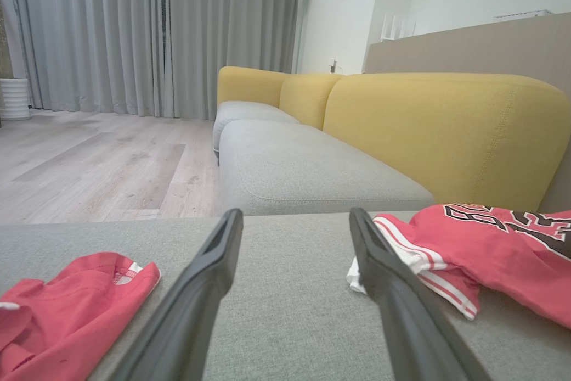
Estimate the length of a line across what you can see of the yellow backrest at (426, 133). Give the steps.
Actual span ≈ 108.7 cm
Endpoints: (323, 124), (565, 147)
Span in the image = √((565 - 323)² + (147 - 124)²) = 243 px
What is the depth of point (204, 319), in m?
0.067
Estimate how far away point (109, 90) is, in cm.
300.9
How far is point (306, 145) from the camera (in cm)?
97.1
